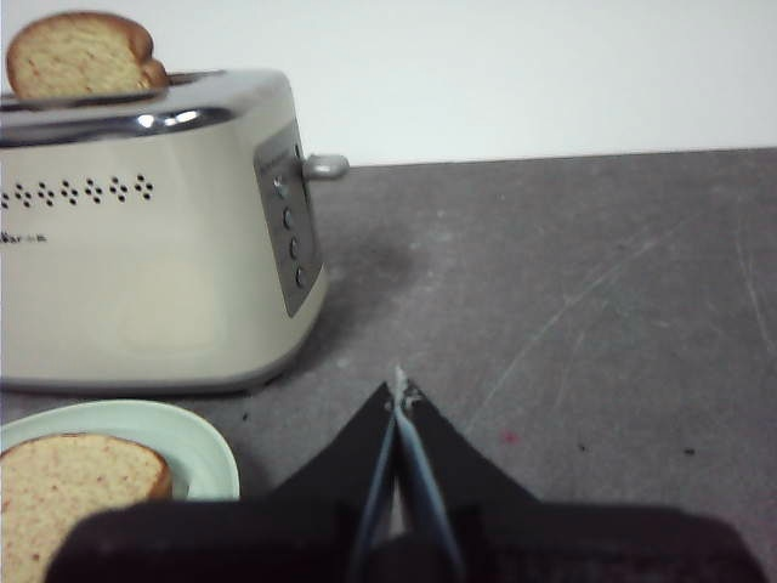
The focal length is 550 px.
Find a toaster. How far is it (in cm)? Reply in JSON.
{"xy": [159, 232], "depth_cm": 28.6}
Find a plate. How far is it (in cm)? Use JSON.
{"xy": [196, 443], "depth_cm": 29.8}
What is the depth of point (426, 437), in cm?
10.0
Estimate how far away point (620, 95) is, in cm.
67.6
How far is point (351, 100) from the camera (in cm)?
72.4
